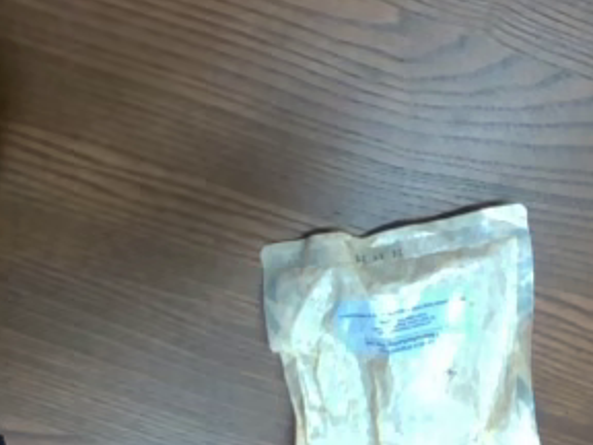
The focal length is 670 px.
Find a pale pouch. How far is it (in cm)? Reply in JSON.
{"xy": [400, 305], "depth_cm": 35.8}
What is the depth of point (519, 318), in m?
0.386
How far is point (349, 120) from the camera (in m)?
0.371
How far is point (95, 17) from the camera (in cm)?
35.4
